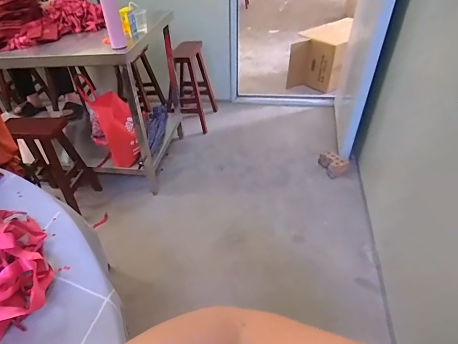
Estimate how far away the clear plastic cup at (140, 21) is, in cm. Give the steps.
Opposite edges: (139, 8), (143, 32)
Real size: about 11.1 cm
Size in pixels = sqrt((143 - 139)^2 + (32 - 8)^2) = 24 px
Focal length: about 320 px
Depth = focal length * real size / size in pixels = 320 * 11.1 / 24 = 148.0 cm
